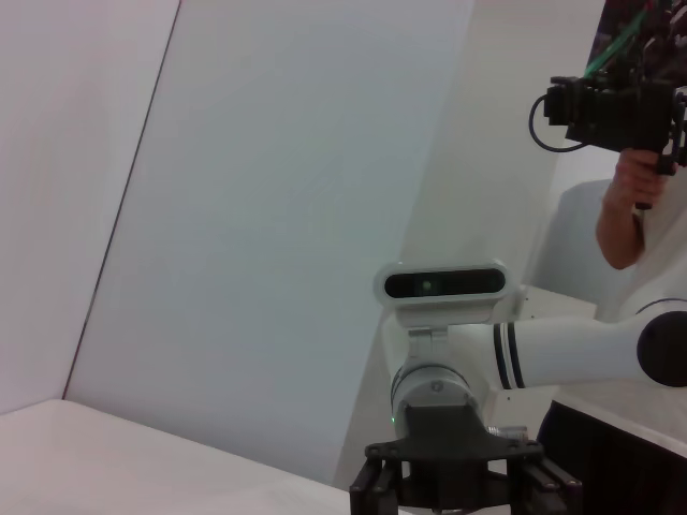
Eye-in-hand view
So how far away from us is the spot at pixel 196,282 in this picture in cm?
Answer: 85.2 centimeters.
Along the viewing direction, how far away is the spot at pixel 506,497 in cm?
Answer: 35.7 centimeters.
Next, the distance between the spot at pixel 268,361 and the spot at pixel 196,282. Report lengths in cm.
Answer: 13.9 centimeters.
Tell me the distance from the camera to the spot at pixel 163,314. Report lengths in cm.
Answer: 85.6 centimeters.
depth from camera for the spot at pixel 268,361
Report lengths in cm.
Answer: 85.9 centimeters.
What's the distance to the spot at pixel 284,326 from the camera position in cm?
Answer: 85.7 centimeters.
